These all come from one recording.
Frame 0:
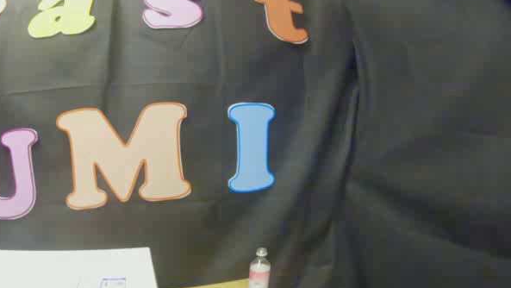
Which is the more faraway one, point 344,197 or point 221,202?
Point 344,197.
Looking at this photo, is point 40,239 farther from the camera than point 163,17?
No.
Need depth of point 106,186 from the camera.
653 mm.
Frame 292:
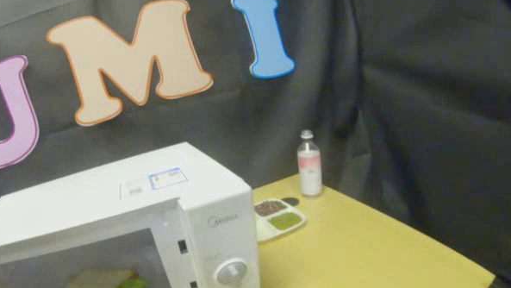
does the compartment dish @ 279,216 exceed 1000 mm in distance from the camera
No.
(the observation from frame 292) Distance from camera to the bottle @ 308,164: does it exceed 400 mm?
Yes.
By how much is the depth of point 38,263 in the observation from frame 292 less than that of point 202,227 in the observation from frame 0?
386 mm.
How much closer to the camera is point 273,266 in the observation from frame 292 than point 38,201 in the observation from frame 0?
78 mm.
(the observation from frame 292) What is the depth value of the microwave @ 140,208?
273 mm.
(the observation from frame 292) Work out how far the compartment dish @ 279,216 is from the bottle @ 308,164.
174 mm.
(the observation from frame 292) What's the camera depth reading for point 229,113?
751 mm.
